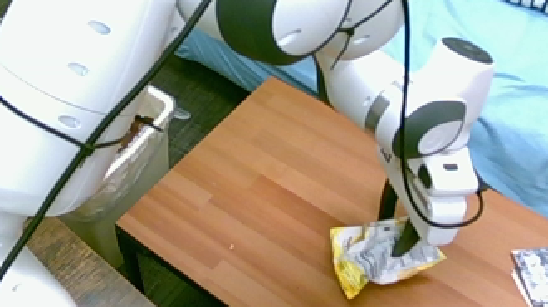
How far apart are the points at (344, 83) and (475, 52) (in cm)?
15.9
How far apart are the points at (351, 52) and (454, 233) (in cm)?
37.2
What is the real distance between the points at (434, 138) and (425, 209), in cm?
14.3
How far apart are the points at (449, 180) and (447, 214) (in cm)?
4.6
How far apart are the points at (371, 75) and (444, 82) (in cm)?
8.4
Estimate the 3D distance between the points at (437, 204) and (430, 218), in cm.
2.1
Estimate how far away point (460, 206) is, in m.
0.825
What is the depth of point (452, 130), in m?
0.761
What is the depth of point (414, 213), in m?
0.883
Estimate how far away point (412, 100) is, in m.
0.741
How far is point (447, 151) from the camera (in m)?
0.831
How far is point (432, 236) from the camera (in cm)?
83.7
